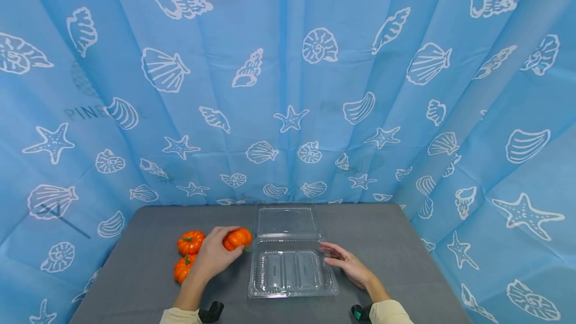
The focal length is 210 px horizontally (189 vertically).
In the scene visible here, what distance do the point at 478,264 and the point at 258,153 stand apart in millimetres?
651

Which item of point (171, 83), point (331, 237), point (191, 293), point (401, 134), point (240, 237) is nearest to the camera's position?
point (191, 293)

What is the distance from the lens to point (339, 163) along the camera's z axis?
68.8cm

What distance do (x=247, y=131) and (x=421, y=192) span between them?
0.705 m

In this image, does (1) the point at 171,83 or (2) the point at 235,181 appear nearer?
(1) the point at 171,83

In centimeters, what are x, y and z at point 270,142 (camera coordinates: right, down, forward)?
(-4.2, -6.2, 63.0)

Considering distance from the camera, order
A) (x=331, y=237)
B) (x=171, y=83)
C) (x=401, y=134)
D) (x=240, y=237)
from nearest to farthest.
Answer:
(x=171, y=83), (x=240, y=237), (x=401, y=134), (x=331, y=237)

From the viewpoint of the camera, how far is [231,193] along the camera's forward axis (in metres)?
0.785

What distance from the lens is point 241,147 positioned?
0.636 metres

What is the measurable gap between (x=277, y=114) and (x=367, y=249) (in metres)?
0.549

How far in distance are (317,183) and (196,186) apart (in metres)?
0.422

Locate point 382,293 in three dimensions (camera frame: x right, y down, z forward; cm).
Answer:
(22.4, 33.7, 48.8)

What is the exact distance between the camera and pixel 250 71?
1.565 feet

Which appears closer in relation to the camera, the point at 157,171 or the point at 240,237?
the point at 240,237

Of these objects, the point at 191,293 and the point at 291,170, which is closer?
the point at 191,293

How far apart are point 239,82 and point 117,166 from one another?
1.661 ft

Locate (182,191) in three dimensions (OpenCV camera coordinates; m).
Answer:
(-0.363, 0.122, 0.763)

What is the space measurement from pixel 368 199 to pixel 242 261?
1.726 ft

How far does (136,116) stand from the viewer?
21.30 inches

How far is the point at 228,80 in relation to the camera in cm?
48.9

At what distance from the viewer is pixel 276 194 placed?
0.794m

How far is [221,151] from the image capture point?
642mm

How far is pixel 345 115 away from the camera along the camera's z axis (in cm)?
56.4
